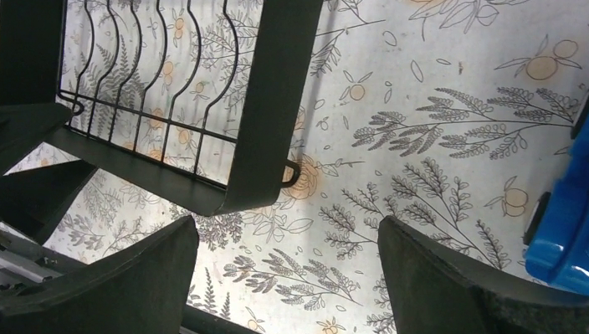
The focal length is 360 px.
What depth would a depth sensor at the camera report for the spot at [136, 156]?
approximately 29.4cm
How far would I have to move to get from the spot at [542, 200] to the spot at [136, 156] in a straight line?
approximately 27.4cm
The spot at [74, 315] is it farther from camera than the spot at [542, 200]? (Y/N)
N
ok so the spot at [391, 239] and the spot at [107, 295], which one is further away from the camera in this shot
the spot at [391, 239]
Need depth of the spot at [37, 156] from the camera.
approximately 43.7cm
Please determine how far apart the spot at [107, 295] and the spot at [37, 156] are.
approximately 45.7cm
